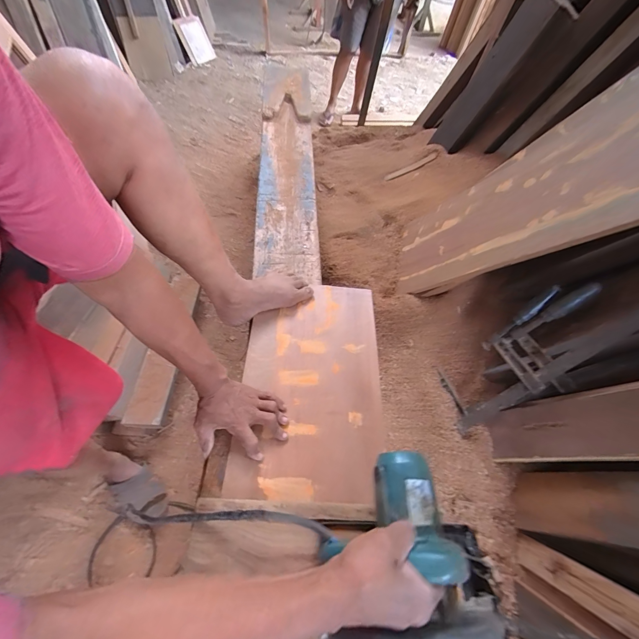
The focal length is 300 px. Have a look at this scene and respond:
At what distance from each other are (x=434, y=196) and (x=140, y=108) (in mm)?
971

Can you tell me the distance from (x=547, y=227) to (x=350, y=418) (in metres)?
0.591

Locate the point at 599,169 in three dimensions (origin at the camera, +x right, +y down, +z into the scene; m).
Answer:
(0.579, -0.310, 0.622)

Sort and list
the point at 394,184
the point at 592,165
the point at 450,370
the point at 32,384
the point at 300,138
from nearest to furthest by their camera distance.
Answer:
the point at 32,384, the point at 592,165, the point at 450,370, the point at 300,138, the point at 394,184

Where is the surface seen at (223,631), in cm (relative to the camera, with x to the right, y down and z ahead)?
(-7.6, 24.7, 24.1)

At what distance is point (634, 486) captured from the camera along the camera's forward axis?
0.561 meters

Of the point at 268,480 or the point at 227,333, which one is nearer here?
the point at 268,480

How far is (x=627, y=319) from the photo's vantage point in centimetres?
58.1

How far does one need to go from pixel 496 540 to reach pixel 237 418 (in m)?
0.732

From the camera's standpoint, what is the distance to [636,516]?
548 millimetres

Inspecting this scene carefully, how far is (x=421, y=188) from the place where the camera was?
1.143m

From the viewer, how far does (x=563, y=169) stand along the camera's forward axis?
67.6 centimetres

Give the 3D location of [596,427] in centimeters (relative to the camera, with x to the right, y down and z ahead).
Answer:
(55.7, 21.6, 60.8)

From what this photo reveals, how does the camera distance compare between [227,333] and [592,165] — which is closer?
[592,165]

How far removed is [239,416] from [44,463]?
46.5 centimetres

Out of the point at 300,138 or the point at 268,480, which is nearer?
the point at 268,480

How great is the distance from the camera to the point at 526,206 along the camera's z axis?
0.722 meters

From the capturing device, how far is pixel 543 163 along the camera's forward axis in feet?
2.399

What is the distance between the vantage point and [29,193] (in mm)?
241

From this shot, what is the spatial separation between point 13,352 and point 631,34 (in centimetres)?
155.6

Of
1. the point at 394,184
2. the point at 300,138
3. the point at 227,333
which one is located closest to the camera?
the point at 300,138

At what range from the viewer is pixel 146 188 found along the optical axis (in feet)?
1.386

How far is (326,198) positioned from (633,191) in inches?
34.86
